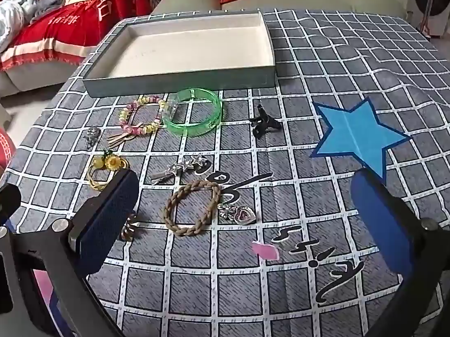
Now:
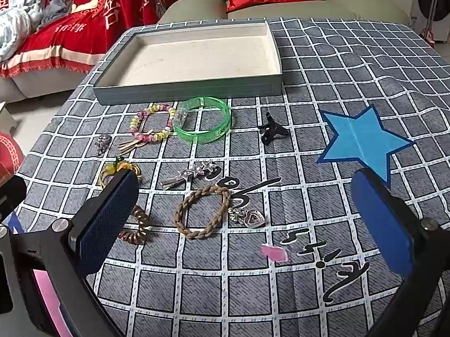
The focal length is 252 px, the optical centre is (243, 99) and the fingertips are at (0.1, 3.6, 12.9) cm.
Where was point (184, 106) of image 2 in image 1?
[174, 97]
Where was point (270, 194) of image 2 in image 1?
[261, 190]
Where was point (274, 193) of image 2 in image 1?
[266, 189]
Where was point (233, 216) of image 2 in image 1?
[223, 213]
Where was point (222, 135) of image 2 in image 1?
[213, 128]
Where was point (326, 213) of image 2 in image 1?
[319, 209]
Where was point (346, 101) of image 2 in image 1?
[340, 93]
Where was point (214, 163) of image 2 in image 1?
[204, 157]
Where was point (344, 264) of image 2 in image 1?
[338, 263]
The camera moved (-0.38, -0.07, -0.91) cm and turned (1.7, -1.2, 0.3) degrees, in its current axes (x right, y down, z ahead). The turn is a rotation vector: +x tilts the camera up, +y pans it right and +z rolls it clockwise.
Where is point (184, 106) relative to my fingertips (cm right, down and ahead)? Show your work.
Same point in image 1: (174, 97)
Lens distortion: small
Without the rotation = (174, 97) rotated by (-1.7, 1.2, -0.3) degrees = (180, 105)
Parallax in x = 180 - 184 = -4 px, too small to triangulate
Depth: about 33.0 cm
Right of the camera: about -7.9 cm
Down from the camera: about 0.8 cm
From the fingertips = (right, down, depth) - fingertips = (-7.9, 0.8, 33.0) - (0.1, 3.6, 12.9) = (-8.0, -2.8, 20.1) cm
Would closing now pinch that exact spot? no
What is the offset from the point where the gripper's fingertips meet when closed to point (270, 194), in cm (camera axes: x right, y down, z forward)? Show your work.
Same point in image 1: (261, 190)
Lens distortion: small
Without the rotation = (261, 190) rotated by (-1.7, 1.2, -0.3) degrees = (267, 199)
Parallax in y = 199 - 194 = 5 px, too small to triangulate
Depth: about 23.3 cm
Right of the camera: about 2.6 cm
Down from the camera: about 9.3 cm
From the fingertips = (right, down, depth) - fingertips = (2.6, 9.3, 23.3) - (0.1, 3.6, 12.9) = (2.5, 5.7, 10.4) cm
Would closing now pinch that exact spot? no
